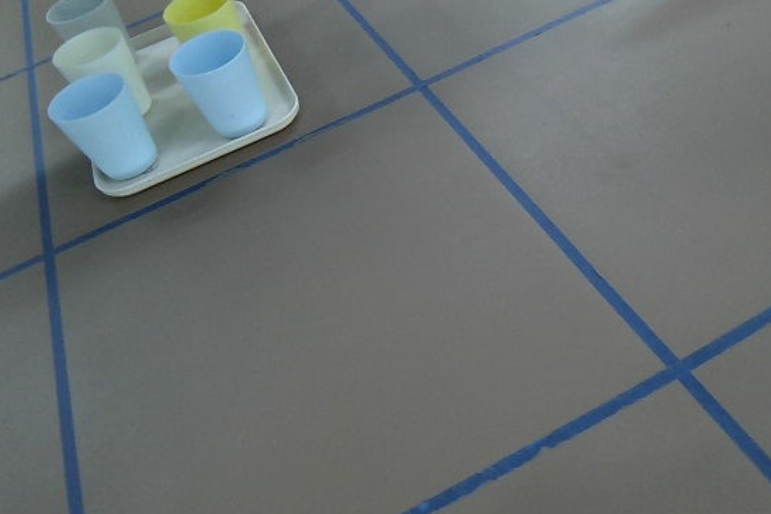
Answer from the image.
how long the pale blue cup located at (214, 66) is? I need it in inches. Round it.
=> 4 inches
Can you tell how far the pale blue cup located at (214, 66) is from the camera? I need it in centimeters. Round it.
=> 65 centimeters
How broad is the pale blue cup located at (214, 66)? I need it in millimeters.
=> 66 millimeters
